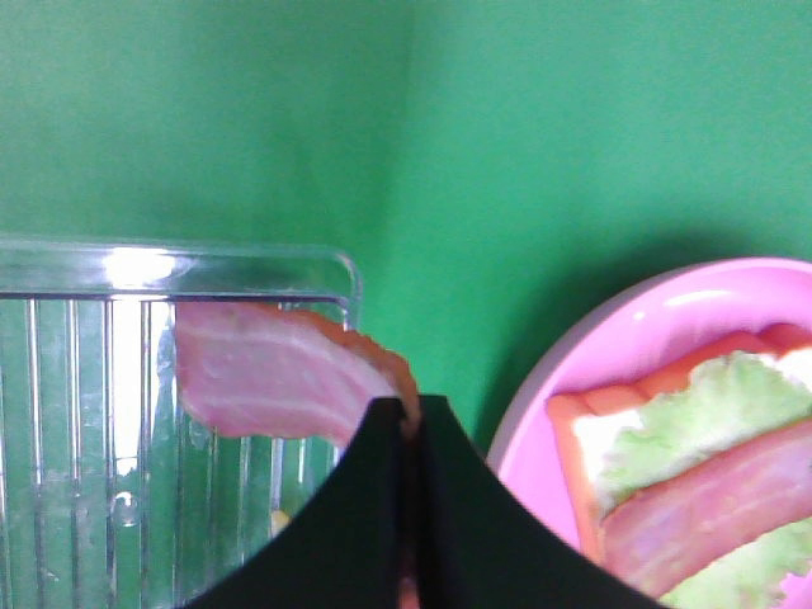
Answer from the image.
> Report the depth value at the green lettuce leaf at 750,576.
About 263 mm.
